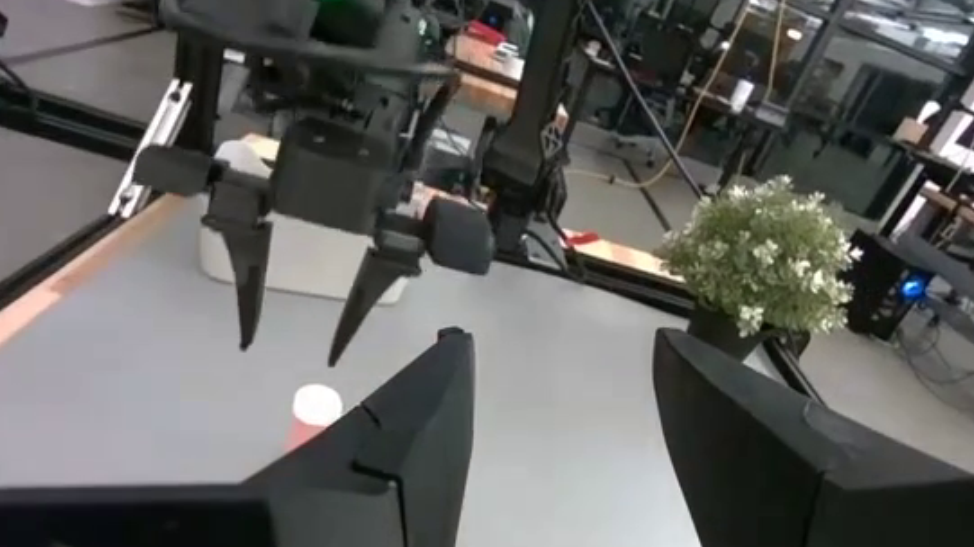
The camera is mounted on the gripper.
- Align with the white cap near column 315, row 398: left or right?
(A) right (B) left
- (B) left
- How far should I advance the hand so its fingertips are level with the white cap near column 315, row 398?
(A) 99 millimetres (B) 66 millimetres (C) 148 millimetres (D) 223 millimetres
- (D) 223 millimetres
